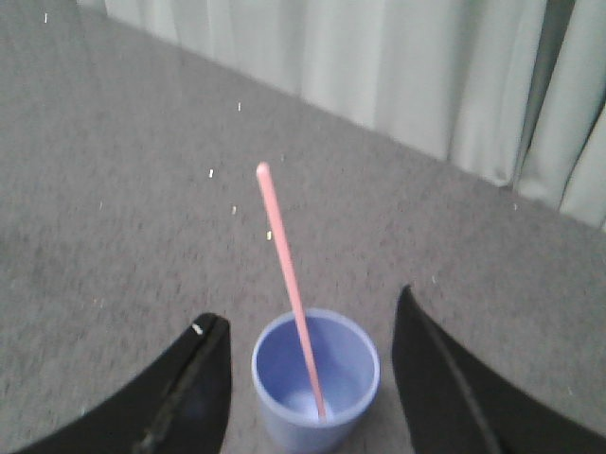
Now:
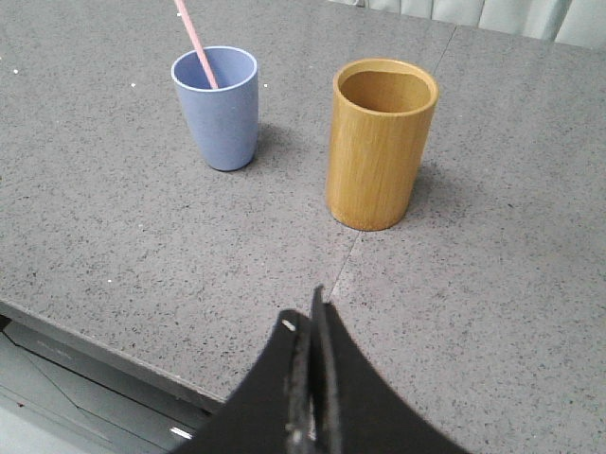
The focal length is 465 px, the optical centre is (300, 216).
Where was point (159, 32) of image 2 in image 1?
[254, 180]
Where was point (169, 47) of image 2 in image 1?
[261, 208]
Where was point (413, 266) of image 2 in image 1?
out of view
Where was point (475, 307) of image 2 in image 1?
out of view
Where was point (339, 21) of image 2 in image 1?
[477, 208]
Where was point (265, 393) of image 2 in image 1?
on the gripper
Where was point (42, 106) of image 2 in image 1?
[89, 276]
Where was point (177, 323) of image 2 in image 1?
out of view
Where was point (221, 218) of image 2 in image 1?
out of view
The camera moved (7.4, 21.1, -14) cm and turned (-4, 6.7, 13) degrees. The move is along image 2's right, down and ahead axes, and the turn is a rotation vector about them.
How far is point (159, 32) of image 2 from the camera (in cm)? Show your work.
Match in image 1: (254, 180)
Lens distortion: small
With the camera's turn undone = (254, 180) rotated by (4, -6.7, -13) degrees = (187, 164)
Parallax in y = 164 − 32 = 132 px
Pixels from centre = 164 − 216 = -52 px
Depth = (focal length × move down − pixels from centre × move ahead) / parallax = (465 × 21.1 − (-52) × (-14)) / 132 = (9811.5 − 728) / 132 = 9083.5 / 132 = 68.8 cm
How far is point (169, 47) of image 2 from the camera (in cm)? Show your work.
Match in image 1: (261, 208)
Lens distortion: small
With the camera's turn undone = (261, 208) rotated by (4, -6.7, -13) degrees = (201, 191)
Parallax in y = 191 − 47 = 144 px
Pixels from centre = 191 − 216 = -25 px
Depth = (focal length × move down − pixels from centre × move ahead) / parallax = (465 × 21.1 − (-25) × (-14)) / 144 = (9811.5 − 350) / 144 = 9461.5 / 144 = 65.7 cm
